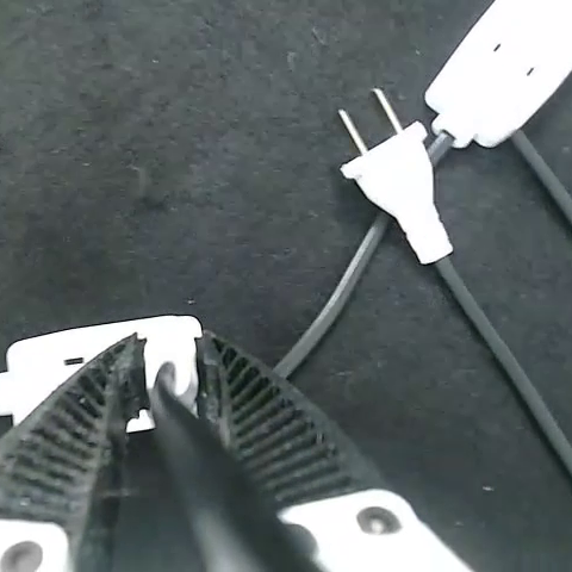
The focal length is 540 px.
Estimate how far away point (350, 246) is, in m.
0.168
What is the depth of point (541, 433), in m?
0.161
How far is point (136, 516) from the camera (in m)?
0.156
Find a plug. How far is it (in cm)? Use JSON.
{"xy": [395, 173], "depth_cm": 15.9}
